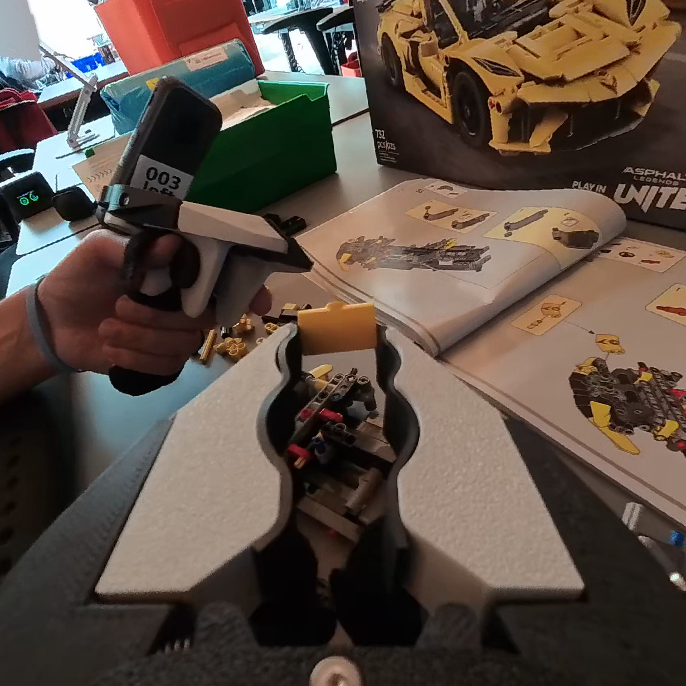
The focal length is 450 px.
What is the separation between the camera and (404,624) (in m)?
0.179

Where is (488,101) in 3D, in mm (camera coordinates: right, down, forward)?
(133, -216, 429)

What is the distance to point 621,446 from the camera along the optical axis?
21.8cm

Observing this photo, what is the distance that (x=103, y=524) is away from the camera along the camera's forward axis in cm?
7.0

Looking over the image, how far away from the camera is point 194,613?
2.37 inches

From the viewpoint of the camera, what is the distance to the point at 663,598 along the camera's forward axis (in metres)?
0.059

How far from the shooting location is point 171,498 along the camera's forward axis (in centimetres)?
7.5

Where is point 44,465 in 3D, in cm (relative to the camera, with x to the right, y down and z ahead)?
(-19.3, 8.1, 28.6)

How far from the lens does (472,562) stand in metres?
0.064

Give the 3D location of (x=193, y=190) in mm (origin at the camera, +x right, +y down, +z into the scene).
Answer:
(-174, -172, 539)

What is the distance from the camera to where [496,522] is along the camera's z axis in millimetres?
70

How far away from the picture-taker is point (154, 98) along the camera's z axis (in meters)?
0.301
